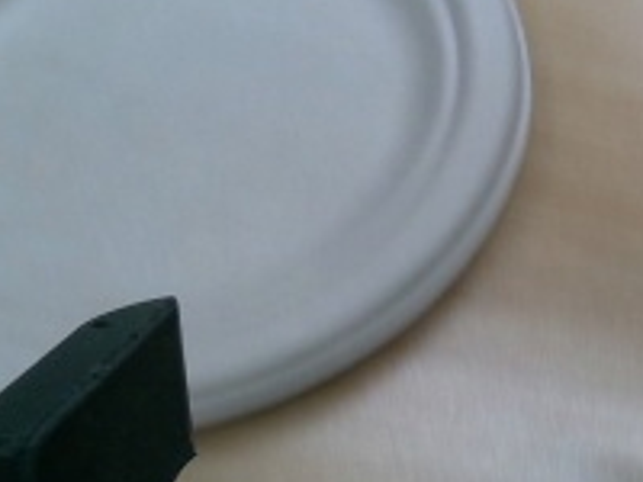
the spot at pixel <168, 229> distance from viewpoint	7in
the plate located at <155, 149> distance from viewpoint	7in
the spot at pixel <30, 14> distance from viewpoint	8in
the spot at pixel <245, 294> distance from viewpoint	6in
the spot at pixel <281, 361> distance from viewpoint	6in
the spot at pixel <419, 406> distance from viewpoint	6in
